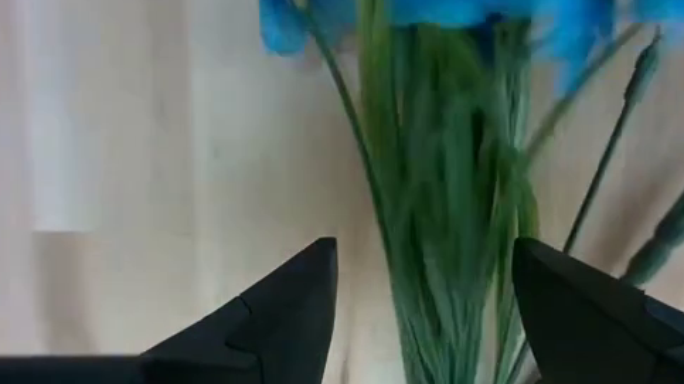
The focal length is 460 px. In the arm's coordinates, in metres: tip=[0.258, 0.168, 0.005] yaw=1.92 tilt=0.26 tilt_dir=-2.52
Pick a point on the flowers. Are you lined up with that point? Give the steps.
Flowers: pixel (438, 216)
Spot straight below the gripper: (436, 258)
Offset right in the picture: about 0.000 m
Offset up in the picture: about 0.011 m
Picture right, in the arm's axes = (cos(yaw), sin(yaw)) = (cos(1.92), sin(1.92)) = (-0.342, 0.940)
Picture up, in the arm's axes = (-sin(yaw), cos(yaw)) = (-0.940, -0.342)
Move = offset right * picture right + offset up * picture up = 0.000 * (-0.342, 0.940) + 0.011 * (-0.940, -0.342) = (-0.010, -0.004) m
New position = tip + move = (0.258, 0.168) + (-0.010, -0.004) = (0.248, 0.164) m
Length of the move = sqrt((-0.010)^2 + (-0.004)^2) = 0.011 m
Lined up (within 0.02 m)? 0.011 < 0.02, so yes
